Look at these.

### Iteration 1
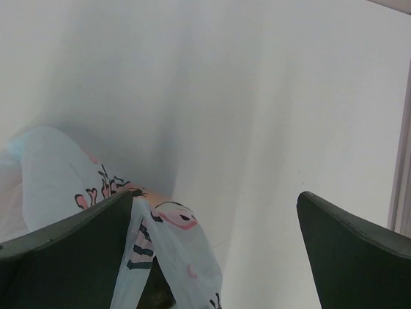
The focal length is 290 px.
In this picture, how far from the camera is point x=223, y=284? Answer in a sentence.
Its depth is about 37.6 cm.
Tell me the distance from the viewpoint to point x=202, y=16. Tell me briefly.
Roughly 39.5 cm from the viewpoint.

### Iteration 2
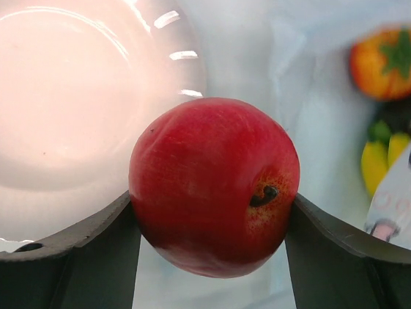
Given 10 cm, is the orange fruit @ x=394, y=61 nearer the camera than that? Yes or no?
No.

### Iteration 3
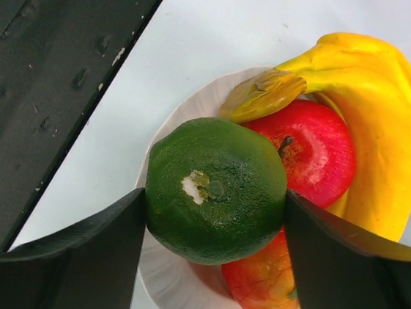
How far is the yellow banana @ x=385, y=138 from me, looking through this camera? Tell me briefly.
17.2 cm or so.

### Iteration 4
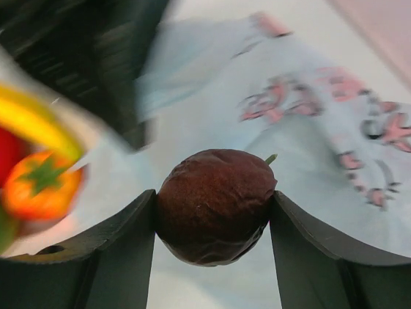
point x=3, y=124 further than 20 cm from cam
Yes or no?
Yes.
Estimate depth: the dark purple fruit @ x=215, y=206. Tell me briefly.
12.3 cm.
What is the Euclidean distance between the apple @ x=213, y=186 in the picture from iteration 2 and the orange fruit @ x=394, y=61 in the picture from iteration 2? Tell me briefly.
Around 27.5 cm.
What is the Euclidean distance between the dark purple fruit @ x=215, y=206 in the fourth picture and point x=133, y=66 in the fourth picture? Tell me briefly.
Around 7.6 cm, point to point.
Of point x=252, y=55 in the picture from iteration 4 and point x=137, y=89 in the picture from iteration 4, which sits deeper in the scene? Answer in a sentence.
Point x=252, y=55 in the picture from iteration 4 is deeper.
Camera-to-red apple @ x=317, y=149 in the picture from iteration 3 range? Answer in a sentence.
I'd say 16.6 cm.
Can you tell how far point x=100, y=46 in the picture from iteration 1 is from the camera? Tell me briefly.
About 37.0 cm.
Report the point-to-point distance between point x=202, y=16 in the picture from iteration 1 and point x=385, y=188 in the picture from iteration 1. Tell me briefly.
Around 36.4 cm, point to point.
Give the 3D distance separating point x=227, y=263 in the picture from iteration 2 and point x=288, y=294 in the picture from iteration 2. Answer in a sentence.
It's about 21.4 cm.
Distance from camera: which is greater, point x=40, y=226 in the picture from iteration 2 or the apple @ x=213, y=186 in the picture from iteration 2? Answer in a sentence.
I think point x=40, y=226 in the picture from iteration 2.
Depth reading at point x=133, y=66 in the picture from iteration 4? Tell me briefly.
Depth: 13.8 cm.
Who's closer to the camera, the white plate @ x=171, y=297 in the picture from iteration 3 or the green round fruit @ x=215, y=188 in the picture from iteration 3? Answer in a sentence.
It's the green round fruit.
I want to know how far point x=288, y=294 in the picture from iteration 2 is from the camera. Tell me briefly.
28.2 cm, roughly.
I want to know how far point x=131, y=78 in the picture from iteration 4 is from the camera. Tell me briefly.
Roughly 14.1 cm.
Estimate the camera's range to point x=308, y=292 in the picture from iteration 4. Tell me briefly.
Close to 8.5 cm.
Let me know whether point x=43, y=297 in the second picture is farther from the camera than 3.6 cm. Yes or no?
Yes.
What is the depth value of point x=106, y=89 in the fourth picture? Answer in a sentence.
Its depth is about 13.9 cm.
